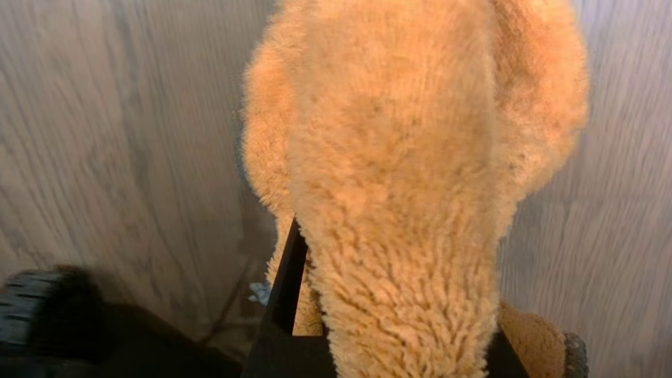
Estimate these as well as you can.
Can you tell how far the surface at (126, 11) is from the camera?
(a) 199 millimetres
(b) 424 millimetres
b
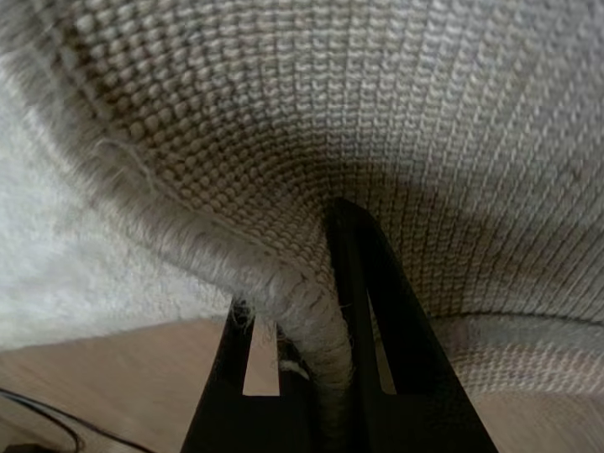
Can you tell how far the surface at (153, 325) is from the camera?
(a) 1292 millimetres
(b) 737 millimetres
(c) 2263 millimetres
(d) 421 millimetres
d
